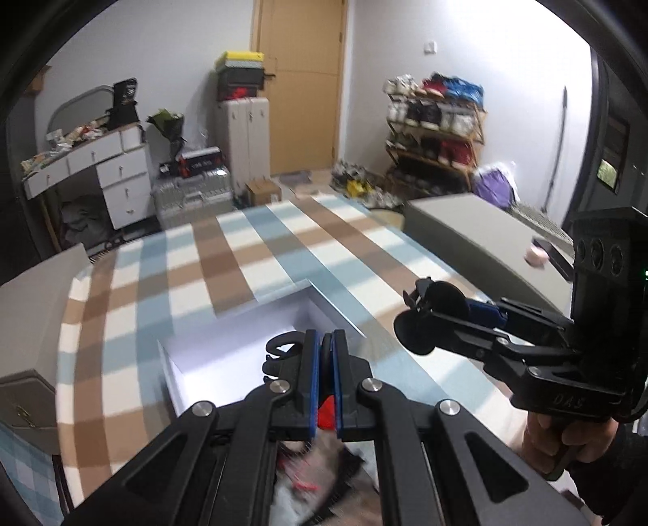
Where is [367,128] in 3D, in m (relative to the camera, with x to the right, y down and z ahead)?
(0.392, -1.359, 1.973)

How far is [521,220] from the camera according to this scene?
784mm

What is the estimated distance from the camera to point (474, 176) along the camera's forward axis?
45.82 inches

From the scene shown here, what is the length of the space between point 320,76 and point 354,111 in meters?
0.49

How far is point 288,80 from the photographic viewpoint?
5.394ft

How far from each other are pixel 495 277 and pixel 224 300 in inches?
18.41

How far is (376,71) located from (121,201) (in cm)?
221.3

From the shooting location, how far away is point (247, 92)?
1261mm

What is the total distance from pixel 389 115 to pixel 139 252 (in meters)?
1.61

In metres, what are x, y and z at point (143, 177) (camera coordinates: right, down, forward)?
(-1.121, -0.611, 1.152)

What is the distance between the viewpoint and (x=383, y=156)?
1952 millimetres

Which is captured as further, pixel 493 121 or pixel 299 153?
pixel 299 153

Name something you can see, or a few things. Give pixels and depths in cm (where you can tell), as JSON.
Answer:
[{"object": "open white box", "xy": [227, 356], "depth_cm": 26.4}, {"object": "grey block", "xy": [32, 307]}]

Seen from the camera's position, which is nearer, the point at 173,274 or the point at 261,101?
the point at 173,274

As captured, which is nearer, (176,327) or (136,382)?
(136,382)

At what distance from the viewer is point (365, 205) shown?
4.896 ft

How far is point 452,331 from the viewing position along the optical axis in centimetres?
11.8

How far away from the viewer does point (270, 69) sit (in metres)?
1.50
